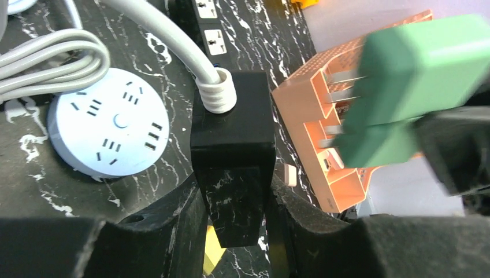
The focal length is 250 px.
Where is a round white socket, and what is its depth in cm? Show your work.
Pixel: (107, 119)
Opposite edges: (59, 154), (162, 101)
Span in pixels = √((162 − 59)² + (154 − 101)²) = 116 px
Actual span ≈ 11.0 cm
Distance from the camera = focal length × actual span / span in pixels = 250 × 11.0 / 116 = 23.7 cm
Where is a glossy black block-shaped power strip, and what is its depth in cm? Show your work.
Pixel: (231, 136)
Opposite edges: (191, 161), (275, 156)
Span in pixels = √((275 − 191)² + (161 − 156)²) = 84 px
Actual span ≈ 3.3 cm
Distance from the camera = focal length × actual span / span in pixels = 250 × 3.3 / 84 = 9.8 cm
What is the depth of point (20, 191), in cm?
20.3
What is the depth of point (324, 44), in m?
0.74
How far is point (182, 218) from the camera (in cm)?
7.8
